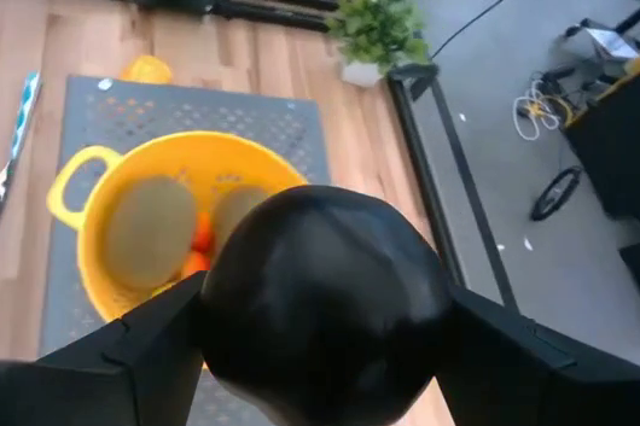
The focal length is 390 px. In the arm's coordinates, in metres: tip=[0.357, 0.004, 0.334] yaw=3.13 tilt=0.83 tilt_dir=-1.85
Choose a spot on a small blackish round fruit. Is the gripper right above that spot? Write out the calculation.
Small blackish round fruit: pixel (321, 307)
Going straight down, the gripper lands at: (322, 286)
Error right in the image ≈ -0.012 m
Error up in the image ≈ -0.013 m
Image right, in the arm's axes = (cos(yaw), sin(yaw)) = (cos(3.13), sin(3.13)) = (-1.000, 0.012)
Image up, in the arm's axes = (-sin(yaw), cos(yaw)) = (-0.012, -1.000)
Move = error right × image right + error up × image up = -0.012 × (-1.000, 0.012) + (-0.013) × (-0.012, -1.000) = (0.012, 0.013) m
Target = tip + move = (0.357, 0.004) + (0.012, 0.013) = (0.369, 0.017) m
Distance to move = √(0.012² + 0.013²) = 0.018 m
Lined up (within 0.02 m)? 0.018 < 0.02, so yes
